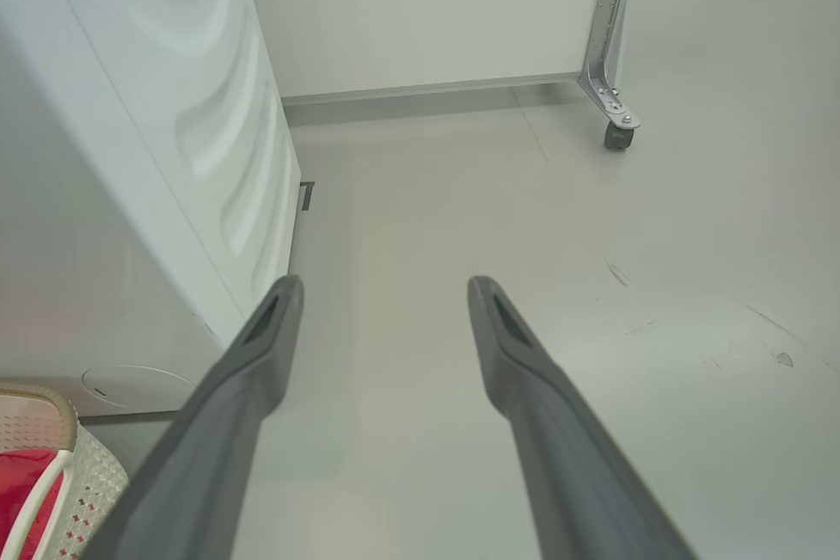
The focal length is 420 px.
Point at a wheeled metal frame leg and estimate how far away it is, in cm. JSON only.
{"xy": [592, 79], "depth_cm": 84.5}
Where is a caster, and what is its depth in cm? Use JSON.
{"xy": [619, 137], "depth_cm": 75.6}
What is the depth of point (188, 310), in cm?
34.8
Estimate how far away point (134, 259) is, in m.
0.299
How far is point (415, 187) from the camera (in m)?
0.788
